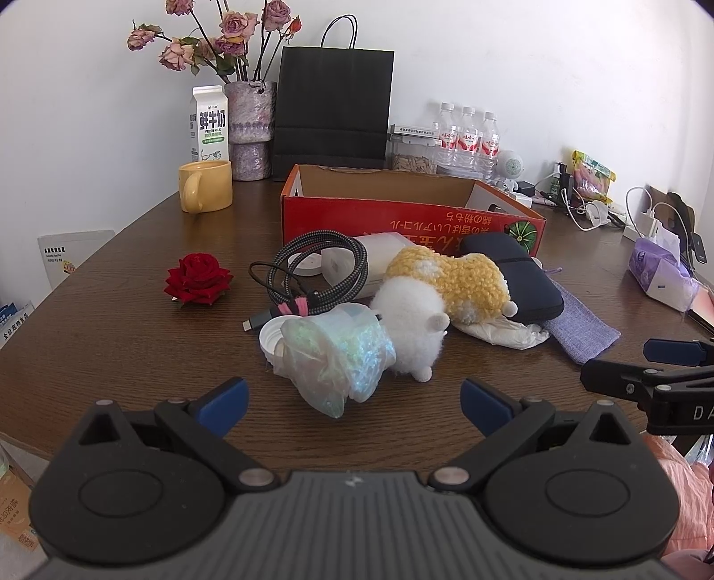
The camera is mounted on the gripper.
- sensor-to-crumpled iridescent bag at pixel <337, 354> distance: 17 cm
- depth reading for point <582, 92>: 71 cm
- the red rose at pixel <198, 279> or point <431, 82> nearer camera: the red rose at pixel <198, 279>
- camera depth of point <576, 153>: 79 cm
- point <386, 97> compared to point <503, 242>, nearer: point <503, 242>
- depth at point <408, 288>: 23 cm
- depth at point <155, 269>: 33 cm
